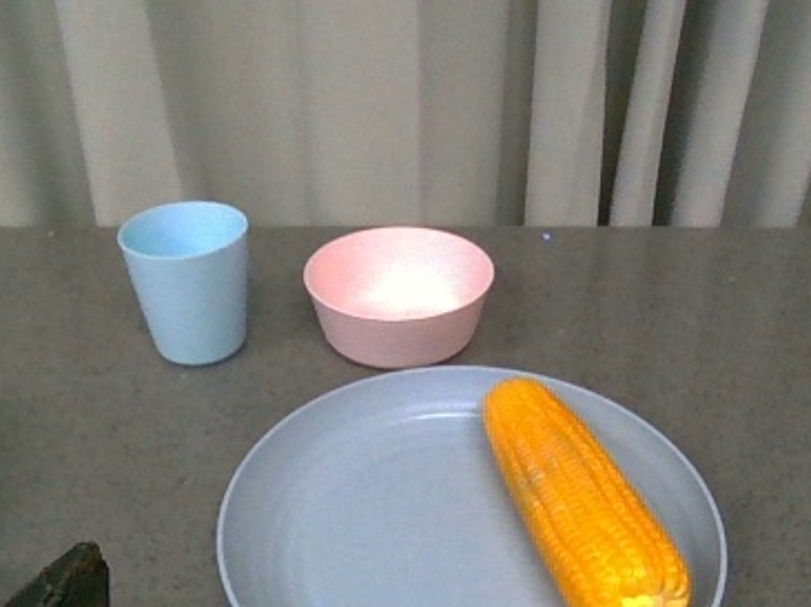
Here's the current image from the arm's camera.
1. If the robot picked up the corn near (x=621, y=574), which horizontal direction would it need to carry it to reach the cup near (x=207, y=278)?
left
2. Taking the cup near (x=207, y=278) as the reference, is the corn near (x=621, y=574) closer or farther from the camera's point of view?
closer
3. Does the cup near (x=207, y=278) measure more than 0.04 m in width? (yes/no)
yes
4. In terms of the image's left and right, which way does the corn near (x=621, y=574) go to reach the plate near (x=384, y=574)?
left
